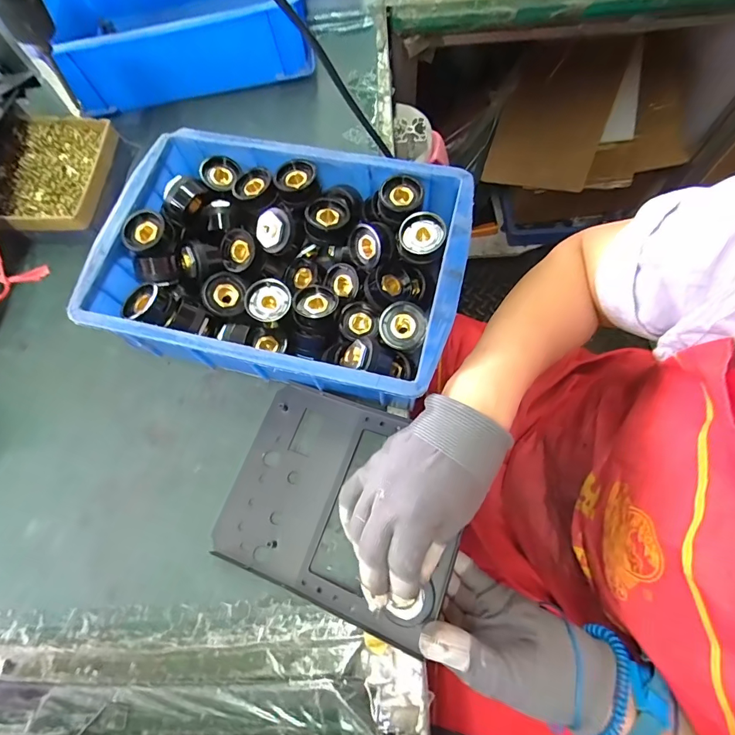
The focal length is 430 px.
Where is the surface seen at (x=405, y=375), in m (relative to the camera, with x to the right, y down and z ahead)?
(0.031, 0.006, 0.350)

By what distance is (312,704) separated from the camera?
305 millimetres

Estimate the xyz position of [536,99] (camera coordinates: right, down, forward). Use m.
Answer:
(0.380, -0.601, 0.959)

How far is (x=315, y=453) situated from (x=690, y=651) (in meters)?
0.277

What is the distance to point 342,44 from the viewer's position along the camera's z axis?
1.785ft

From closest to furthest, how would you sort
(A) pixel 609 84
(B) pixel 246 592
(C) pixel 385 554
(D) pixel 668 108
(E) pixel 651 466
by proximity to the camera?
1. (C) pixel 385 554
2. (E) pixel 651 466
3. (B) pixel 246 592
4. (D) pixel 668 108
5. (A) pixel 609 84

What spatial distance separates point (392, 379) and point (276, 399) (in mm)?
135

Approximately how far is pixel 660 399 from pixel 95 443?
46.4 cm

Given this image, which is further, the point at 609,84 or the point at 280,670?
the point at 609,84

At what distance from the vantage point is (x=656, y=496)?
0.927 feet

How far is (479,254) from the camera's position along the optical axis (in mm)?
1170

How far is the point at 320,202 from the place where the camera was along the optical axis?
377mm

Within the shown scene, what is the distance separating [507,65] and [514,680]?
39.39 inches

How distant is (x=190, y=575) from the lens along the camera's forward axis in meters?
0.338

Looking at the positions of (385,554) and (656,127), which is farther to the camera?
(656,127)

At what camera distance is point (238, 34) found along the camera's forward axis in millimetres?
466

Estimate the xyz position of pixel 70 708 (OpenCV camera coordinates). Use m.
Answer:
(-0.217, 0.250, 0.312)

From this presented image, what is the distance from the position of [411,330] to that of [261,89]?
1.331 feet

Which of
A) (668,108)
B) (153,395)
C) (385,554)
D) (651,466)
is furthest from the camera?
(668,108)

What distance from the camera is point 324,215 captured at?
380mm

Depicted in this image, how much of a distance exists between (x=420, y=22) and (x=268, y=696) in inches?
30.08

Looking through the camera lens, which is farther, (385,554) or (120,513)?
(120,513)

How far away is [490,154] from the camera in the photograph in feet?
3.510
